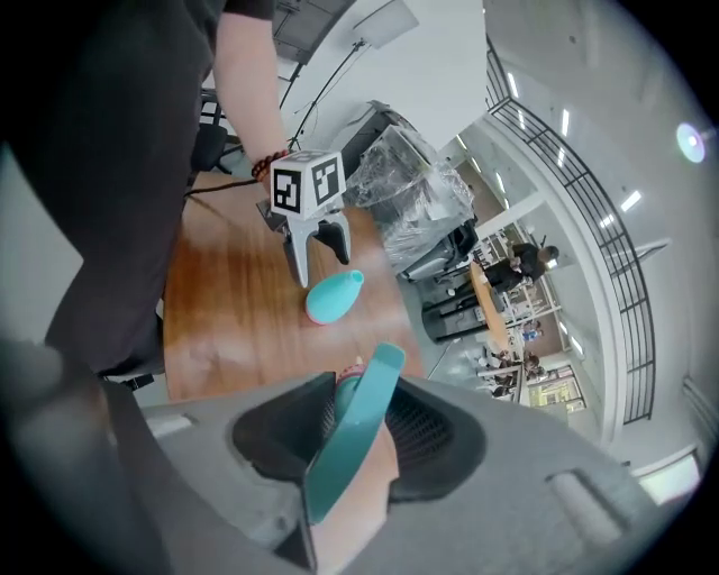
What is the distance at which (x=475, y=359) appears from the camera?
94.16 inches

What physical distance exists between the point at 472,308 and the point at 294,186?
218.0 cm

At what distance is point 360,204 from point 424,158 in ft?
1.155

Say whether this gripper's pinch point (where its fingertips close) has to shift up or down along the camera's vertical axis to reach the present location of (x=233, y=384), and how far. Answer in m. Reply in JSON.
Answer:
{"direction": "down", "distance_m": 0.101}

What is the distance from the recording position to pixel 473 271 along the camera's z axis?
1.393 metres

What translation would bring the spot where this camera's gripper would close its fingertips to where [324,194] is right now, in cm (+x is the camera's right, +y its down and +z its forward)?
(-4.0, -17.3, 9.1)

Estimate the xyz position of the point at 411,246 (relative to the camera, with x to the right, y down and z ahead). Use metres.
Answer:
(0.307, -0.256, 0.986)

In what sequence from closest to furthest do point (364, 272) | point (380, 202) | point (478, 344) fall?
1. point (364, 272)
2. point (380, 202)
3. point (478, 344)

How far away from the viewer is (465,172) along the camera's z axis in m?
4.181

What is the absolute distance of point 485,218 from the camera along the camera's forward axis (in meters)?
4.087

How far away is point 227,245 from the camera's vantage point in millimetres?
287

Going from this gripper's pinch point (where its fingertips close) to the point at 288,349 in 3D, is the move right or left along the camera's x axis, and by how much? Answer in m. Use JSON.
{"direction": "left", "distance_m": 0.127}

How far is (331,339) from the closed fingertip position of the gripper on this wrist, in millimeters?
254

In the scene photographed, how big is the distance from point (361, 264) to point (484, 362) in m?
3.166

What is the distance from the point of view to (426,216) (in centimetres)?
74.0

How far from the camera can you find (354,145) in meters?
1.102

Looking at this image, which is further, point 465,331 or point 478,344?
point 478,344

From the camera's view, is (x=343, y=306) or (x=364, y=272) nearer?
(x=343, y=306)

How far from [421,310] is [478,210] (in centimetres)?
446.9

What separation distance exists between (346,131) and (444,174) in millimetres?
1159

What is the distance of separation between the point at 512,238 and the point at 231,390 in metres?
4.209

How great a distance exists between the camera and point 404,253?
104.4 centimetres

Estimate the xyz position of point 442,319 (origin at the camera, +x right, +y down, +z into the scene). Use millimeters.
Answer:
(1053, 399, 2065)

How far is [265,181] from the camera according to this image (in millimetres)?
212

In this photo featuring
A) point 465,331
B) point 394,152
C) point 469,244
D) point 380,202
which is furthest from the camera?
point 465,331

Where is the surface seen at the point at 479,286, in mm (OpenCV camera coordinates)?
(1044, -17, 1325)

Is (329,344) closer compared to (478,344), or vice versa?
(329,344)
